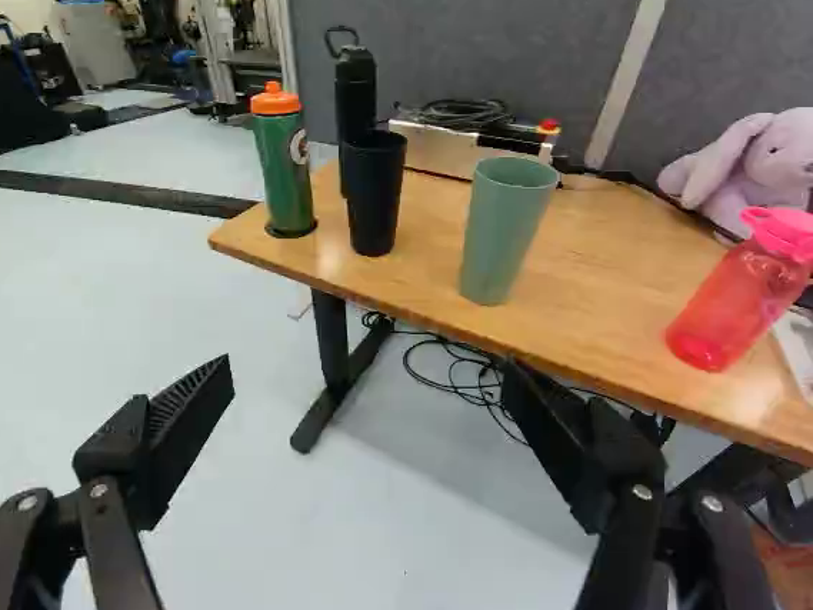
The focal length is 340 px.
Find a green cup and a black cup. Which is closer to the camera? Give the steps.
Green cup: at (513, 187), depth ~ 33.4 cm
Black cup: at (373, 157), depth ~ 42.1 cm
Depths: 33.4 < 42.1
Closer: green cup
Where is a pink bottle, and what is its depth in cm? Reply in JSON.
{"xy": [760, 276], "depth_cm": 29.8}
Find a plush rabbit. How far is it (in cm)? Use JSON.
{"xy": [757, 165], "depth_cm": 48.6}
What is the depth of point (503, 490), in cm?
87.5
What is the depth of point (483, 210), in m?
0.367
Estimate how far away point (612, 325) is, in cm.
41.3
